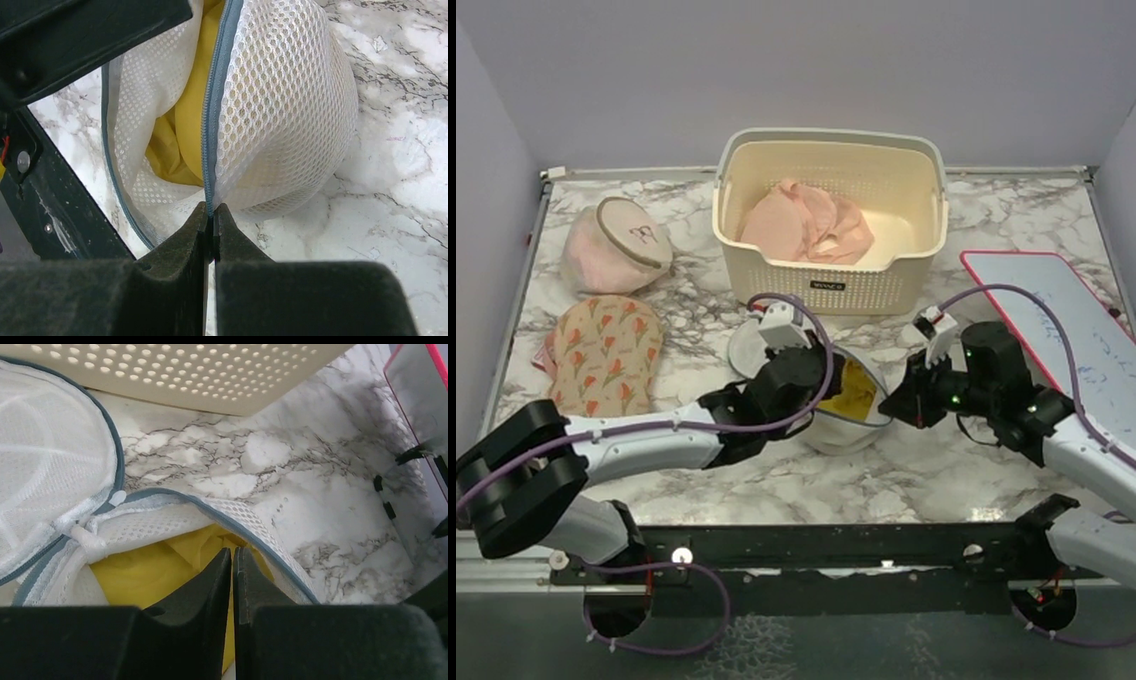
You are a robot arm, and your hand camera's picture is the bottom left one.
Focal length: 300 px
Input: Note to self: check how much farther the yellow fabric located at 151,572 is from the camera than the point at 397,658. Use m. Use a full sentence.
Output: Along the optical axis, the yellow fabric located at 151,572 is offset behind the point at 397,658 by 0.189 metres.
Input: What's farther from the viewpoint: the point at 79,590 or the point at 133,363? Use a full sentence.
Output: Of the point at 79,590 and the point at 133,363, the one sitting further away is the point at 133,363.
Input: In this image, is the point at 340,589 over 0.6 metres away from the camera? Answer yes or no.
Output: no
